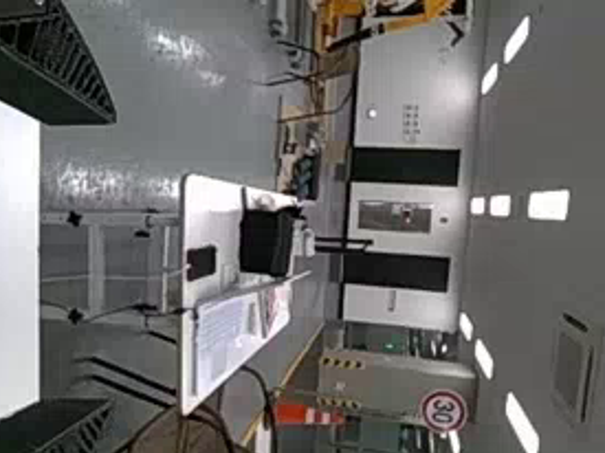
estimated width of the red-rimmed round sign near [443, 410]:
45.1 centimeters
